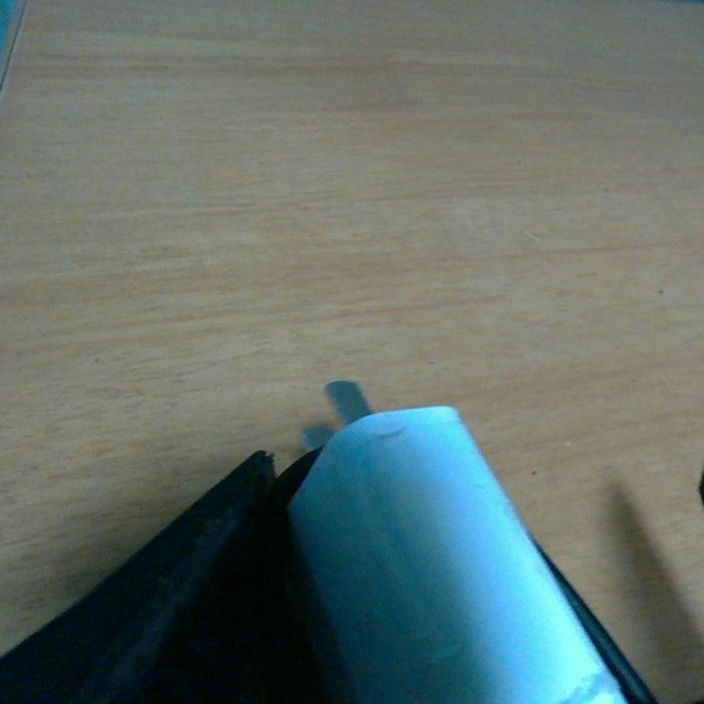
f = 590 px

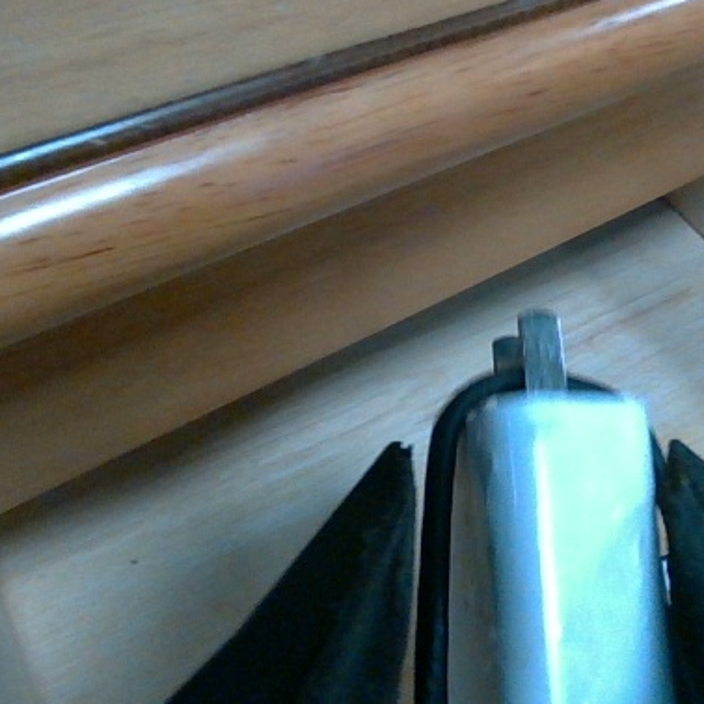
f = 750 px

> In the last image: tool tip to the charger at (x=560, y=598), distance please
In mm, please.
About 23 millimeters.
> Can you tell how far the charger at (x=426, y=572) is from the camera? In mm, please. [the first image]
That's 70 millimeters.
